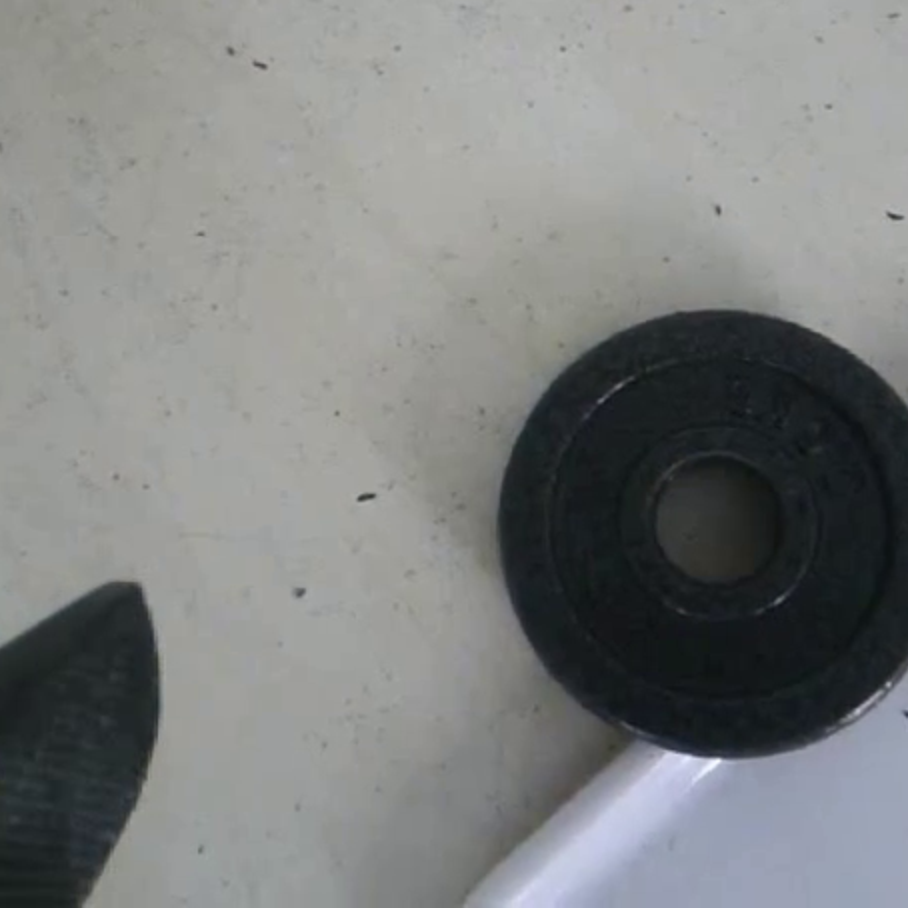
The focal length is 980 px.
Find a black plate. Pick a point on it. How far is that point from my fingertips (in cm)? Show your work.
Where the fingertips would meet: pixel (573, 648), depth ~ 12.0 cm
Black plate: pixel (603, 551), depth ~ 20.4 cm
Forward = object depth - fingertip depth = 20.4 - 12.0 = 8.4 cm
Right of the fingertips ~ 0.6 cm
Down from the fingertips ~ 0.2 cm
Total distance = sqrt(forward**2 + right**2 + down**2) = sqrt(8.4**2 + 0.6**2 + 0.2**2) = 8.4 cm
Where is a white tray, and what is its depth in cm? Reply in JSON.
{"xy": [903, 811], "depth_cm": 21.2}
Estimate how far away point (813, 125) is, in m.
0.23
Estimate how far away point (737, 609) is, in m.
0.20
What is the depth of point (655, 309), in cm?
22.7
